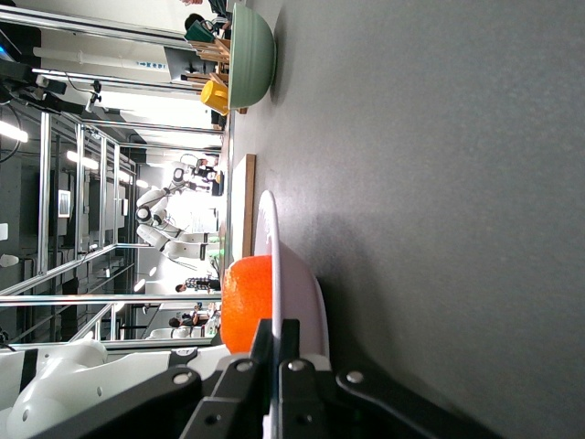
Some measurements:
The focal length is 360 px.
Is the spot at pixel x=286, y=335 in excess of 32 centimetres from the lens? no
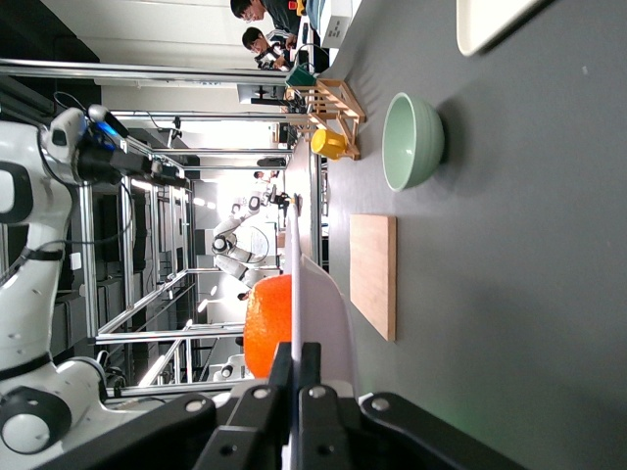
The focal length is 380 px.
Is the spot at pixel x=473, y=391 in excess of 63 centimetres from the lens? no
